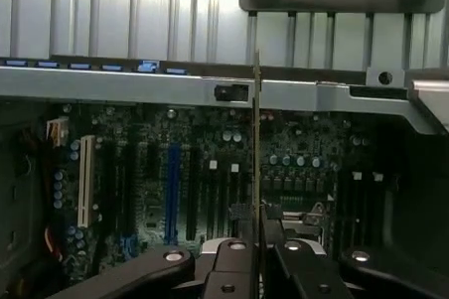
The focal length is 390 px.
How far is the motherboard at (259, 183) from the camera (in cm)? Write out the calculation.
True span ≈ 31.4 cm
Endpoints: (53, 194), (384, 177)
Span in the image = √((384 - 53)² + (194 - 177)²) = 331 px
Depth = focal length × true span / span in the image = 390 × 31.4 / 331 = 37.0 cm
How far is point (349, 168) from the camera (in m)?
0.38
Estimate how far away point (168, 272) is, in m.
0.09
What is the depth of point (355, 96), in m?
0.25
